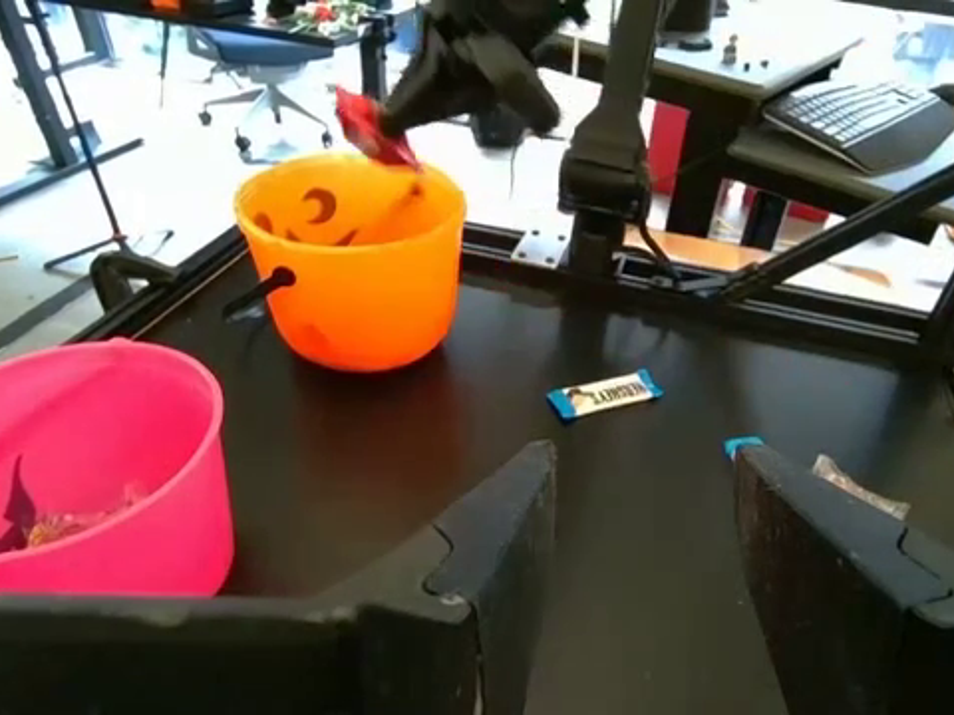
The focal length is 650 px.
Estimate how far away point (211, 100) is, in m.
3.255
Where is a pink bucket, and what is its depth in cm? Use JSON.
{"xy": [74, 428], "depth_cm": 37.4}
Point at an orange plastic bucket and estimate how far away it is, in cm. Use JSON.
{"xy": [352, 221], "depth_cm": 58.6}
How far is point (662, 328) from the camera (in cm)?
63.6
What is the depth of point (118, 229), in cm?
219.3
